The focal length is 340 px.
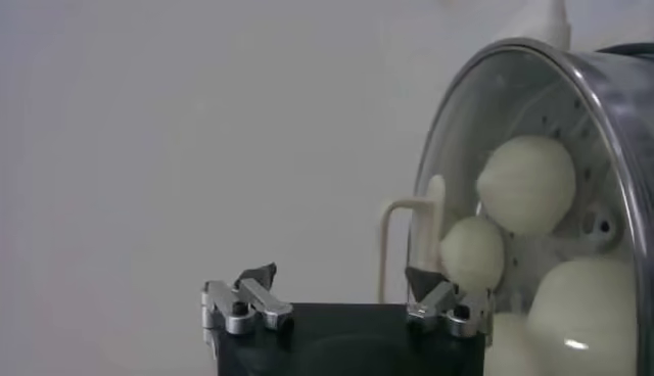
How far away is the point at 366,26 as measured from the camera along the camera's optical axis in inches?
23.12

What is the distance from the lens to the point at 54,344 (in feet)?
2.049

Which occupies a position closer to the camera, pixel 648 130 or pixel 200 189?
pixel 648 130

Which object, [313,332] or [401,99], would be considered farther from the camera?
[401,99]

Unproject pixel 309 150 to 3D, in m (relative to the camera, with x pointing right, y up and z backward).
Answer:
(-0.032, 0.075, -0.595)

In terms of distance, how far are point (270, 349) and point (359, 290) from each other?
1.583 feet

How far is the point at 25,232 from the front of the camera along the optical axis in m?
0.615

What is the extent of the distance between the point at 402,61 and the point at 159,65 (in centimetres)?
42.5

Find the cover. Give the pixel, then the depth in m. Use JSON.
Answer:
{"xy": [460, 123], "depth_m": 0.315}

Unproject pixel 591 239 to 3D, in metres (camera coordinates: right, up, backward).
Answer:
(0.178, -0.031, -0.224)

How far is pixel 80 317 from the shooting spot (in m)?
0.621

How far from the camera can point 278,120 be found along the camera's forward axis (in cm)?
59.3

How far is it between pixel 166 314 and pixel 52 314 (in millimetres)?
213

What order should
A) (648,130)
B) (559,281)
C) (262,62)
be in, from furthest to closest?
(262,62) > (559,281) > (648,130)

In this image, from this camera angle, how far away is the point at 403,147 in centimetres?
59.2

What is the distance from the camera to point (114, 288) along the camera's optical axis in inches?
24.27

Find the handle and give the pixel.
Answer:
(436,215)

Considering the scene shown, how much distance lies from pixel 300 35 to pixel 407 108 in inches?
8.89

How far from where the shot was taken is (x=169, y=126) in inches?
23.30
